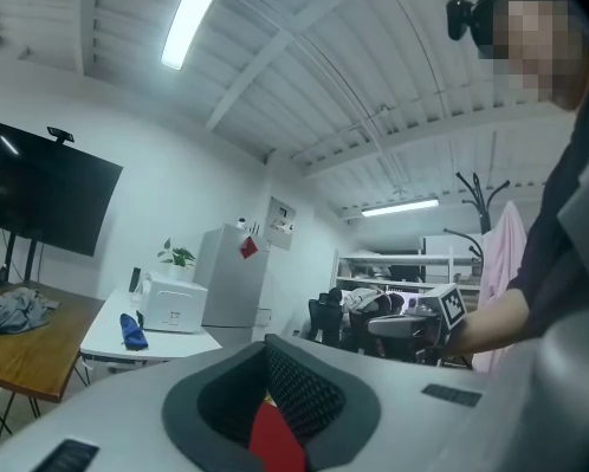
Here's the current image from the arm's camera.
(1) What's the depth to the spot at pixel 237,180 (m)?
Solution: 2.03 m.
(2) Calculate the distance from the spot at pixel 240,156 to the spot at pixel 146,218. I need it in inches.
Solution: 53 in.
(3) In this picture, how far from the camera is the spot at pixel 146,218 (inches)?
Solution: 50 in.
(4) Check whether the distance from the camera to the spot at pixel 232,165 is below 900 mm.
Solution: No.
